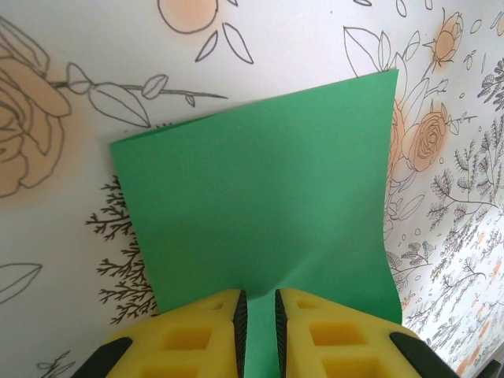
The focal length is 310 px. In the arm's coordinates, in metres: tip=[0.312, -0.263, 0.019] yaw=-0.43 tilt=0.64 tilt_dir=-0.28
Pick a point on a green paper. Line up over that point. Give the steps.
Green paper: pixel (256, 198)
Going straight down, the gripper lands at: (254, 296)
Gap right in the picture ≈ 0.001 m
Gap up in the picture ≈ 0.034 m
Picture right, in the arm's axes = (cos(yaw), sin(yaw)) = (cos(-0.43), sin(-0.43)) = (0.909, -0.417)
Picture up, in the arm's axes = (-sin(yaw), cos(yaw)) = (0.417, 0.909)
Move = gap right × picture right + gap up × picture up = 0.001 × (0.909, -0.417) + 0.034 × (0.417, 0.909) = (0.015, 0.030) m
Goal = tip + move = (0.312, -0.263) + (0.015, 0.030) = (0.327, -0.233) m
Length of the move = √(0.015² + 0.030²) = 0.034 m
Lined up already (within 0.02 m)? 0.034 ≥ 0.02, so no
